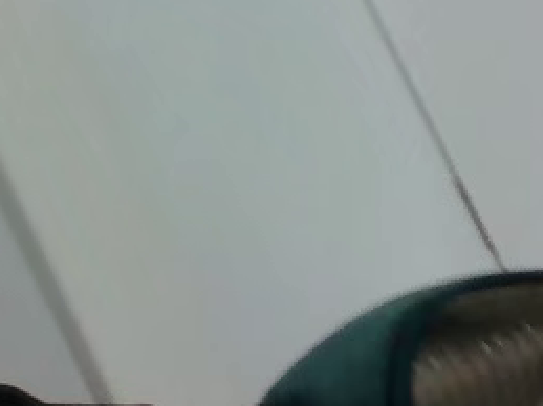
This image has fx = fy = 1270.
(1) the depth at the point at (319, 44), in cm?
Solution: 74.2 centimeters
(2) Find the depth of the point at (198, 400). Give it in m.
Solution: 1.151 meters
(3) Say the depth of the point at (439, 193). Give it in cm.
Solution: 71.9 centimeters
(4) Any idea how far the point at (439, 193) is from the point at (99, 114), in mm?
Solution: 405 millimeters
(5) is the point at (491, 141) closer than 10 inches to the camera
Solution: No
